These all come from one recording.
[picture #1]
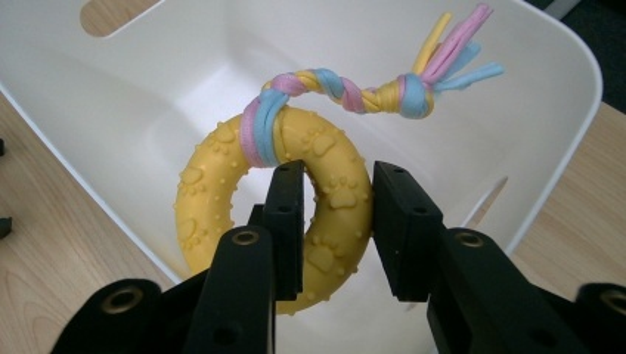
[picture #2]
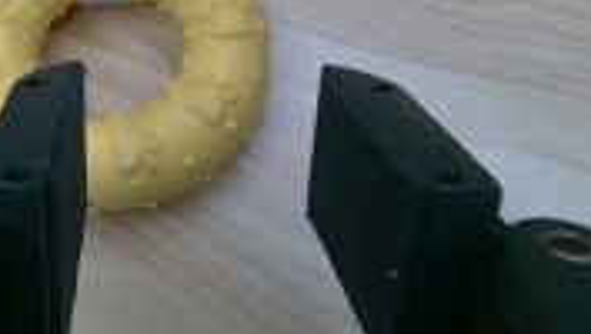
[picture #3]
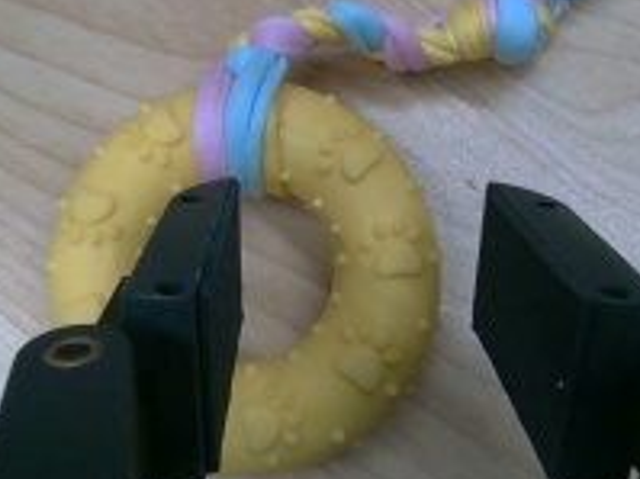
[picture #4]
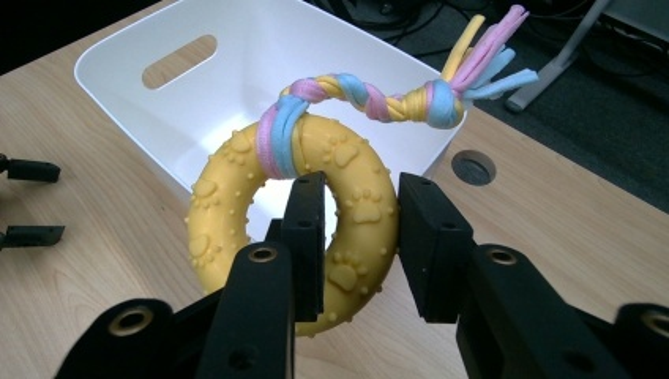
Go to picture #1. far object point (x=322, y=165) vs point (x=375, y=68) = point (x=375, y=68)
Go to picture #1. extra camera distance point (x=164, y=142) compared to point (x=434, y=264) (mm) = 206
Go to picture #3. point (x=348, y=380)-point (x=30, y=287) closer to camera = point (x=348, y=380)
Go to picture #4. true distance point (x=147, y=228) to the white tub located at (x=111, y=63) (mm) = 157
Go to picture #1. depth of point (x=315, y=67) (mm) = 294
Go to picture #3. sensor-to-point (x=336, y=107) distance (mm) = 121
